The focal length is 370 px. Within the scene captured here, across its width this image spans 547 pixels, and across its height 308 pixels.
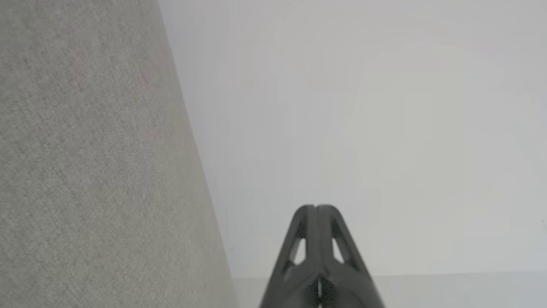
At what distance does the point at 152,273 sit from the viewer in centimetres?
30.5

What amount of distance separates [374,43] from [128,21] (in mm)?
332

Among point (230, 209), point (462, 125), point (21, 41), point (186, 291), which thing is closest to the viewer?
point (21, 41)

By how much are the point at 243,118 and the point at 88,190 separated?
40.7 cm

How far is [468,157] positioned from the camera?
573mm

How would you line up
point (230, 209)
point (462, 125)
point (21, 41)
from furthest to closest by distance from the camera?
point (230, 209), point (462, 125), point (21, 41)

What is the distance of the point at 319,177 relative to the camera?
67.2cm

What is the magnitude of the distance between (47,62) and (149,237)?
15.1 centimetres

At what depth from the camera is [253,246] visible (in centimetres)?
82.3

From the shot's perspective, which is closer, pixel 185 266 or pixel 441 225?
pixel 185 266

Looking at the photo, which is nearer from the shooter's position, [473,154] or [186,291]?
[186,291]

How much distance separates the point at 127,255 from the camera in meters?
0.27

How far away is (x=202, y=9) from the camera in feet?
1.73

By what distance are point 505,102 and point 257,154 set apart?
411 millimetres

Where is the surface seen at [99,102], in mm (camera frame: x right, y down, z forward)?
(-111, -33, 248)

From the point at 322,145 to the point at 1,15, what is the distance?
0.50 meters

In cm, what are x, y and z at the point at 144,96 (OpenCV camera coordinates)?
(-10.6, -4.7, 31.4)

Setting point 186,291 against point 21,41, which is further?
point 186,291

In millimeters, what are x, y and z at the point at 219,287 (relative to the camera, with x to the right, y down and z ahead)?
(-77, 192, 533)

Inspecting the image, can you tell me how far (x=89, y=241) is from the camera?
0.23 meters

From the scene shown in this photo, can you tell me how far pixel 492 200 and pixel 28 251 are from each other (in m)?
0.67

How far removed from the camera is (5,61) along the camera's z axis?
0.588ft

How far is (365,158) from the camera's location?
623 millimetres
